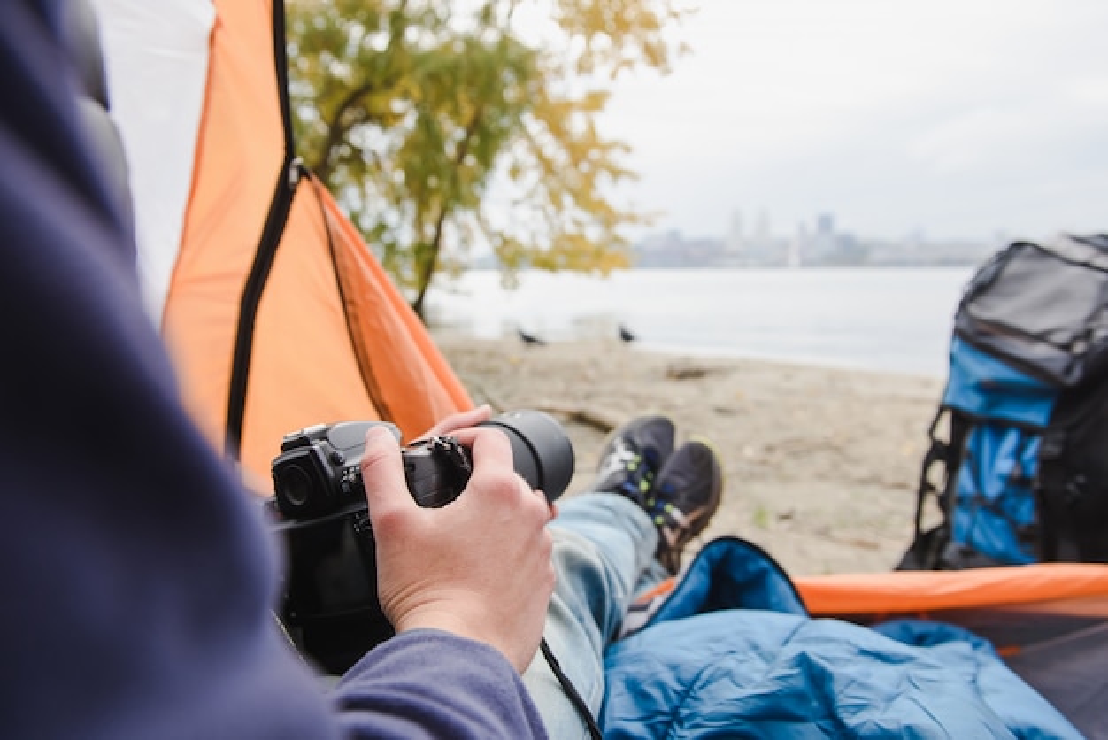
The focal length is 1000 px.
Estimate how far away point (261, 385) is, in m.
1.55
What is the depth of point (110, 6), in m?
1.48
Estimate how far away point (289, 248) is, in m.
1.60
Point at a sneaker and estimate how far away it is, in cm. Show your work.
Pixel: (684, 500)
Opposite edges: (666, 569), (701, 441)
Apparent size = sqrt((701 - 666)**2 + (569 - 441)**2) = 133 px
True size ~ 23.0 cm
Distance from the camera = focal length * true size / apparent size = 1000 * 23.0 / 133 = 172.9 cm
